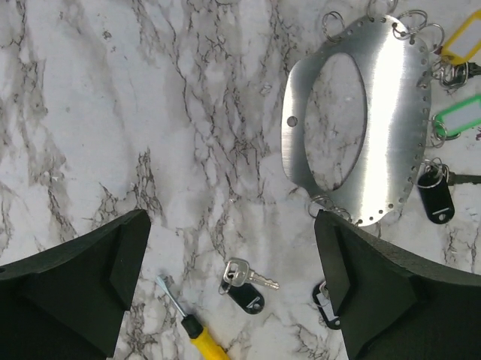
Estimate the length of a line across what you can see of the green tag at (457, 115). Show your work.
True size ≈ 2.3 cm
Opposite edges: (452, 105), (465, 130)
Apparent size = √((465 - 452)² + (130 - 105)²) = 28 px
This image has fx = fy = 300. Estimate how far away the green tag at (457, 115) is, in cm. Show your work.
Depth = focal length × true size / apparent size = 300 × 2.3 / 28 = 24.6 cm
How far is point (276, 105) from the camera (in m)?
0.251
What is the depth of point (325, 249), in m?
0.139
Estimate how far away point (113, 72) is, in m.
0.257
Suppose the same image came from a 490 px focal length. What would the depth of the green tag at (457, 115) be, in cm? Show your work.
Depth = focal length × true size / apparent size = 490 × 2.3 / 28 = 40.2 cm
